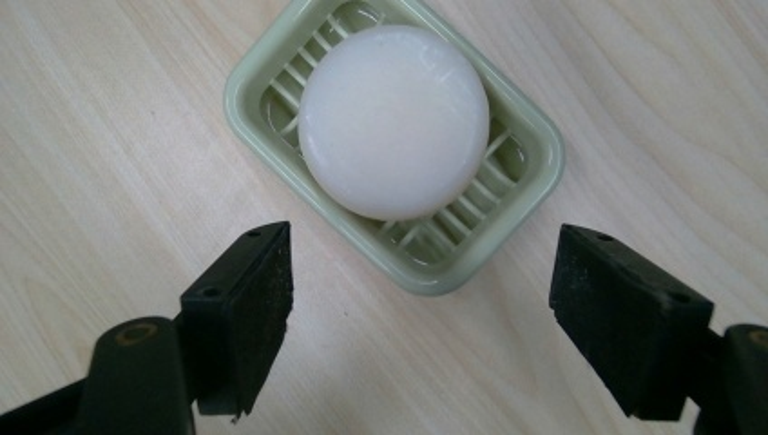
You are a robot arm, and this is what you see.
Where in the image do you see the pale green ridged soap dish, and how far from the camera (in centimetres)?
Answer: [526, 178], 15.1 centimetres
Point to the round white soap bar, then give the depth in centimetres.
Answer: [393, 116], 12.7 centimetres
